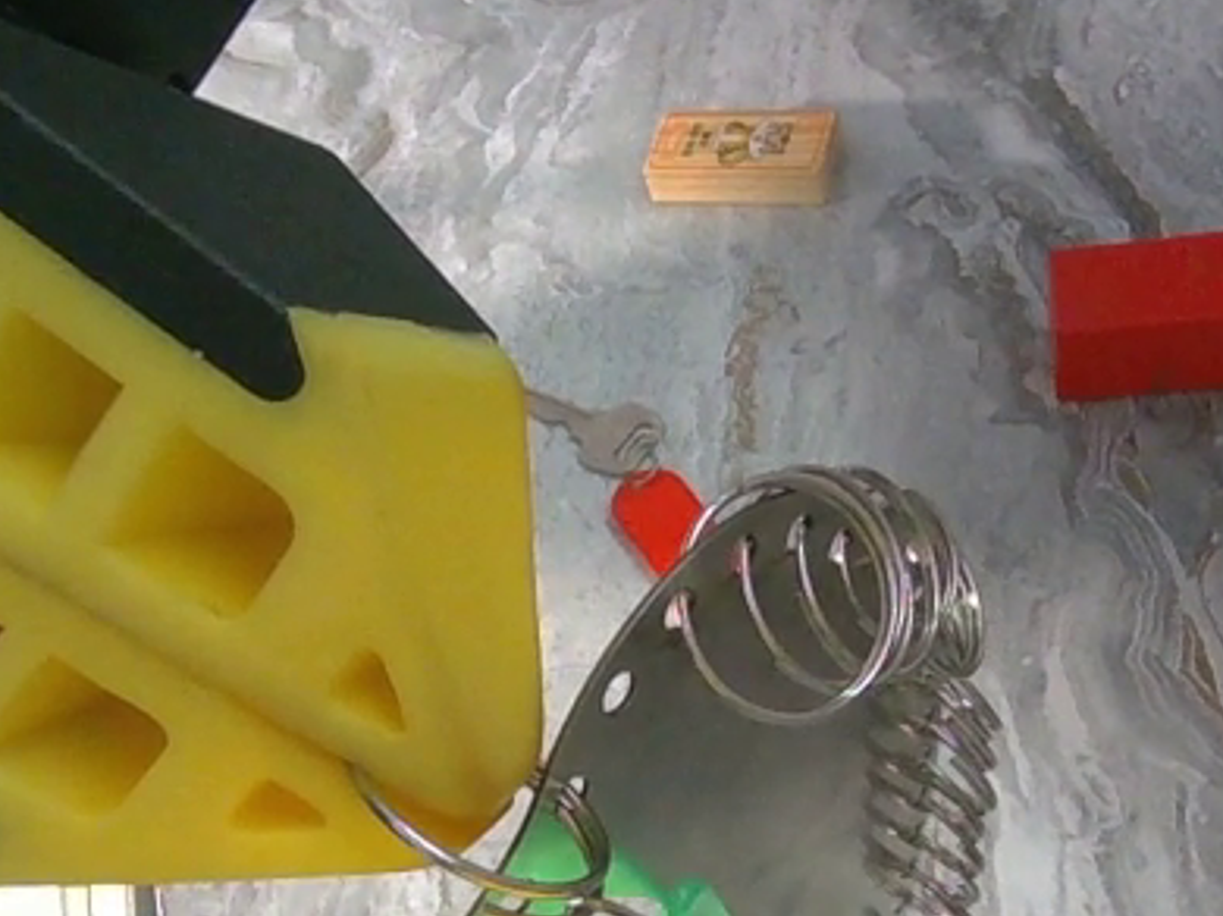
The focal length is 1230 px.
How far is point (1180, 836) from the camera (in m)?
0.266
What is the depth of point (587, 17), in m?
0.477
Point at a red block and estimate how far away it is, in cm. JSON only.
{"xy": [1171, 315], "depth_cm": 30.4}
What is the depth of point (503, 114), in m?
0.456
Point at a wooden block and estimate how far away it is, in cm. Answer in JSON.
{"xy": [741, 155], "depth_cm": 39.4}
